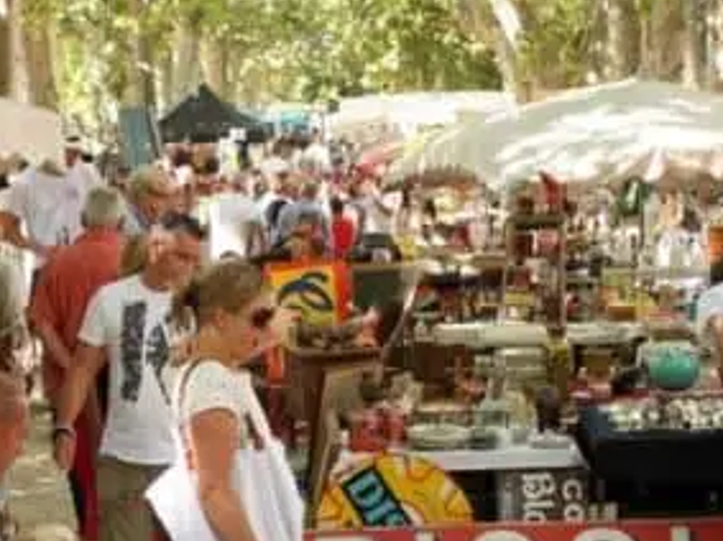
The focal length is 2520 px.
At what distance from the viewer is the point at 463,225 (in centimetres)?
2831

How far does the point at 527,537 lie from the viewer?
10.4 metres

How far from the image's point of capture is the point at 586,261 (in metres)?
22.4

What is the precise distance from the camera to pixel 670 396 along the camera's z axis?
12.3 meters

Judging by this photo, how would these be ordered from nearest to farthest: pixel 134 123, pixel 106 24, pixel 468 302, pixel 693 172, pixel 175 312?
pixel 175 312
pixel 693 172
pixel 468 302
pixel 134 123
pixel 106 24

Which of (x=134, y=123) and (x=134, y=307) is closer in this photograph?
(x=134, y=307)

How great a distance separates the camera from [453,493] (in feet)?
36.1

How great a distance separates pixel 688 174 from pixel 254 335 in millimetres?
8515

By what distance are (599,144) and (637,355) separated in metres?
1.32

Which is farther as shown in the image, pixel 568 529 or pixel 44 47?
pixel 44 47

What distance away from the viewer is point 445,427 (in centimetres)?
1205

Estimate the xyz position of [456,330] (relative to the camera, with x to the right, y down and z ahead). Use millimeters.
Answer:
(610, 389, 16291)

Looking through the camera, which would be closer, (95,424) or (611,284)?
(95,424)

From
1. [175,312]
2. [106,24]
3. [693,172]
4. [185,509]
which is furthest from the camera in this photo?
[106,24]

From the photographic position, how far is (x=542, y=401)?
1271 centimetres

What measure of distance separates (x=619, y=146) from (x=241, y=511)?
8.45 metres

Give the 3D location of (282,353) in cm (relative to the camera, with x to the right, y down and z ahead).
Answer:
(-45, 47, 1420)

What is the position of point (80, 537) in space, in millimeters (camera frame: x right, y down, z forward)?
(-1178, 1119, 10487)

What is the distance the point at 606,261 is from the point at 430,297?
437cm

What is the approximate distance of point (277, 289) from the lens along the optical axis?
15.2 meters

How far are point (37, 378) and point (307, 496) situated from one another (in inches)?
268

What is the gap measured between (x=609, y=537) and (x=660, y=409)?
1352 millimetres

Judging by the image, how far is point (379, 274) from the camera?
61.3 ft
